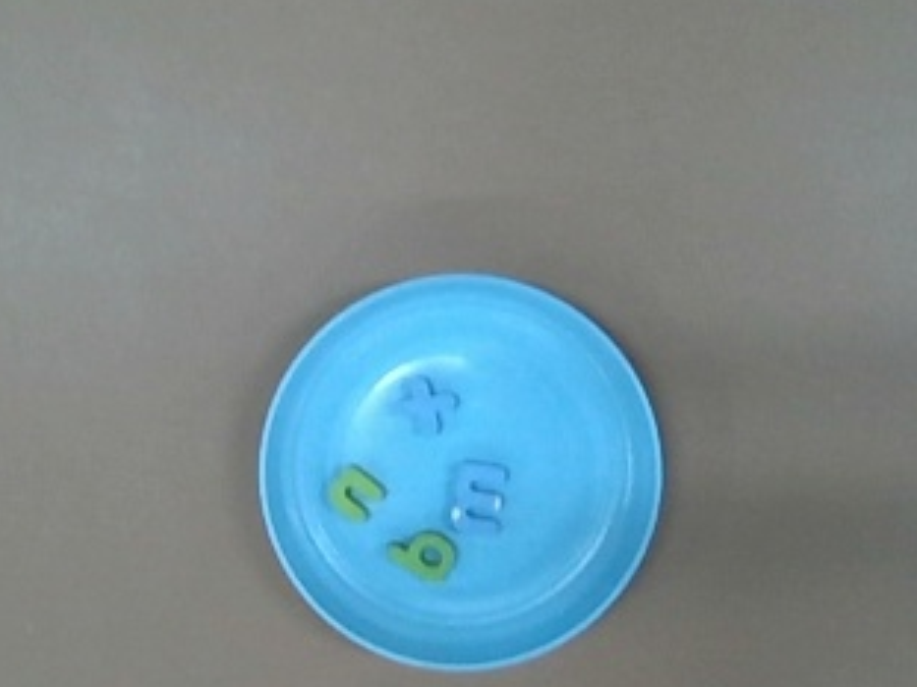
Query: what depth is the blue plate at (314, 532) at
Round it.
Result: about 59 cm
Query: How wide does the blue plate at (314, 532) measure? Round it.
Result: about 20 cm
